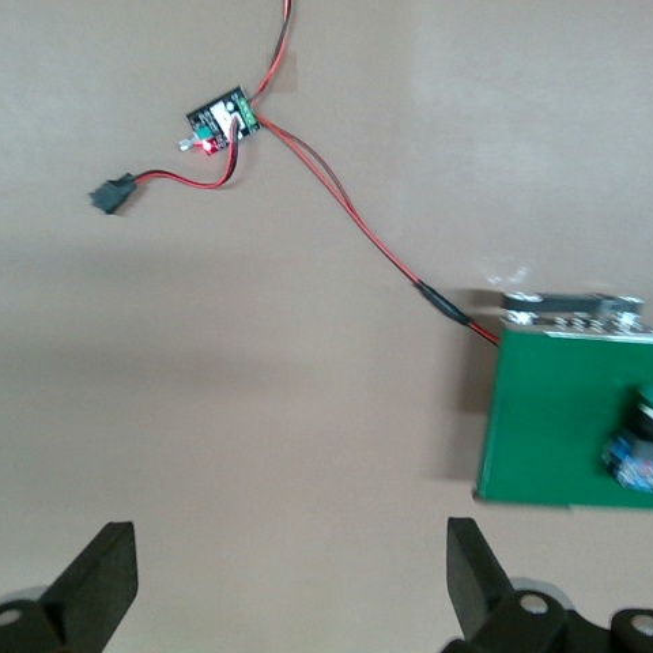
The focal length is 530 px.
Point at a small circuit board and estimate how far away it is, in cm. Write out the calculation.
Pixel: (212, 119)
Endpoints: (180, 144), (251, 107)
Size in the image = sqrt((251 - 180)^2 + (144 - 107)^2) = 80 px
Physical size ≈ 6.5 cm
Depth = focal length * physical size / size in the image = 530 * 6.5 / 80 = 43.1 cm
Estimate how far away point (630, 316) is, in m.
0.432
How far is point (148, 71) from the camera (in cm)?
41.4
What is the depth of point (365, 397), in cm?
49.1
